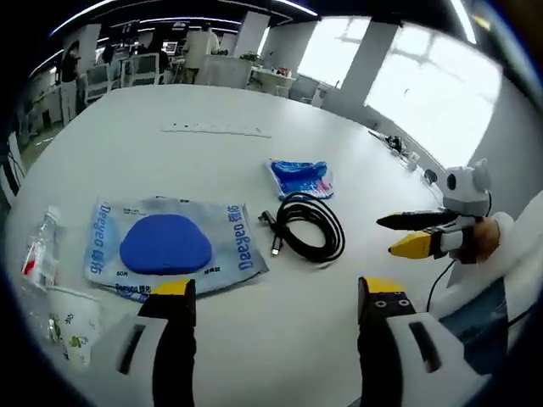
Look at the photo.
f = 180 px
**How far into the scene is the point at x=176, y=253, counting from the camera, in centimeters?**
16.5 centimeters

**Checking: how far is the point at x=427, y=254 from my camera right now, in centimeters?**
13.3 centimeters

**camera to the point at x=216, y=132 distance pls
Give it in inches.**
15.6 inches

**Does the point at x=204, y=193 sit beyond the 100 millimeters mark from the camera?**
Yes

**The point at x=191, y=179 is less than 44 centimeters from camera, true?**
Yes

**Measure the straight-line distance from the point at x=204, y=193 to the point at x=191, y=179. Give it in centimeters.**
4.0 centimeters

